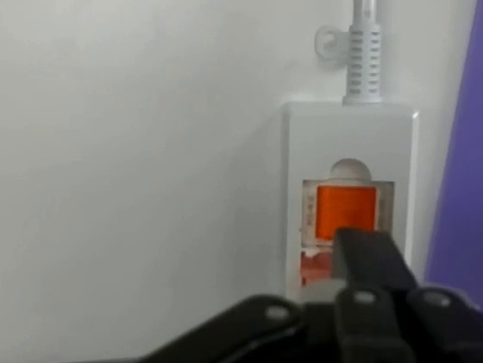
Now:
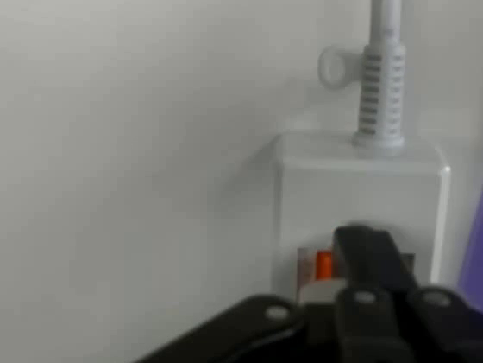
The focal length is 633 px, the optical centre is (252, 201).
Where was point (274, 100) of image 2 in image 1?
[278, 76]
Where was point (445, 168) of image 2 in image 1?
[415, 113]
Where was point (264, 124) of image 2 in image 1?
[270, 95]
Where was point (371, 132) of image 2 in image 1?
[357, 92]
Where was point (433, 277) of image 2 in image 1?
[410, 207]
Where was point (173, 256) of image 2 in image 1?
[195, 212]
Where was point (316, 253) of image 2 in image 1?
[316, 188]
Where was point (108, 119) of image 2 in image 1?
[142, 96]
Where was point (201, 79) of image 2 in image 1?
[218, 60]
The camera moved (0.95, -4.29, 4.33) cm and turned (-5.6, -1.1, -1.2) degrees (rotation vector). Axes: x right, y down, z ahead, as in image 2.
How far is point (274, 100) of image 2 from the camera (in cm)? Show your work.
Same point in image 1: (278, 76)
Lens distortion: small
Corrected for the turn = (278, 76) rotated by (5.6, 1.1, 1.2) degrees = (294, 11)
Parallax in y = 11 - 100 = -89 px
Pixels from centre = 11 - 201 = -190 px
Depth = (focal length × move down - pixels from centre × move ahead) / parallax = (633 × (-4.29) - (-190) × 4.33) / (-89) = (-2715.57 - (-822.7)) / (-89) = -1892.87 / (-89) = 21.3 cm
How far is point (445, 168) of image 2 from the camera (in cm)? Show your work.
Same point in image 1: (415, 113)
Lens distortion: small
Corrected for the turn = (415, 113) rotated by (5.6, 1.1, 1.2) degrees = (434, 52)
Parallax in y = 52 - 168 = -116 px
Pixels from centre = 52 - 201 = -149 px
Depth = (focal length × move down - pixels from centre × move ahead) / parallax = (633 × (-4.29) - (-149) × 4.33) / (-116) = (-2715.57 - (-645.17)) / (-116) = -2070.4 / (-116) = 17.8 cm
